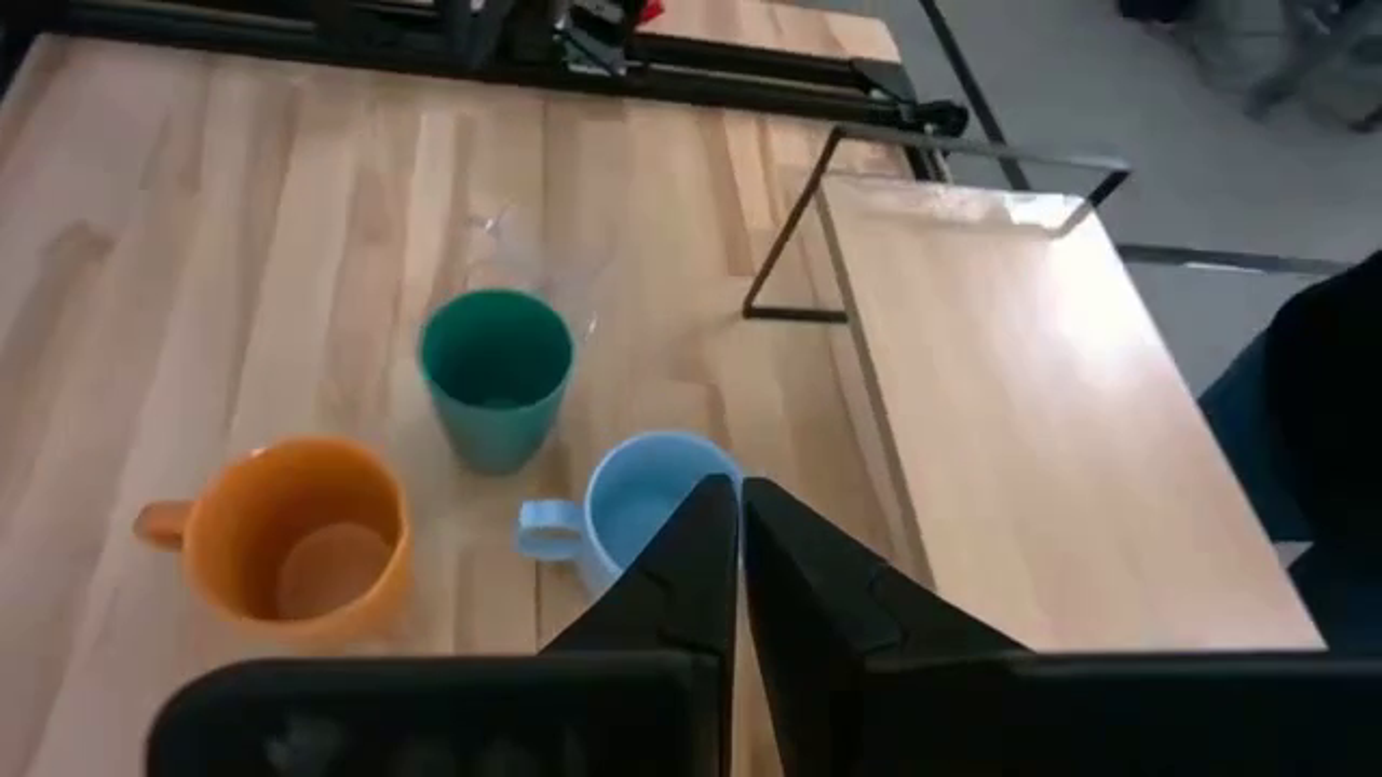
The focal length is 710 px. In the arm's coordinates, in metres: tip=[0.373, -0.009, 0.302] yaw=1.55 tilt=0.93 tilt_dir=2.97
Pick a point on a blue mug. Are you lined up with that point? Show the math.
Blue mug: pixel (657, 495)
Going straight down, the gripper lands at: (585, 729)
Offset right in the picture ≈ 0.026 m
Offset up in the picture ≈ 0.115 m
Picture right, in the arm's axes = (cos(yaw), sin(yaw)) = (cos(1.55), sin(1.55)) = (0.021, 1.000)
Picture up, in the arm's axes = (-sin(yaw), cos(yaw)) = (-1.000, 0.021)
Move = offset right * picture right + offset up * picture up = 0.026 * (0.021, 1.000) + 0.115 * (-1.000, 0.021) = (-0.114, 0.028) m
Target = tip + move = (0.373, -0.009) + (-0.114, 0.028) = (0.259, 0.019) m
Distance to move = sqrt((-0.114)^2 + 0.028^2) = 0.117 m
Lined up (within 0.02 m)? 0.117 >= 0.02, so no
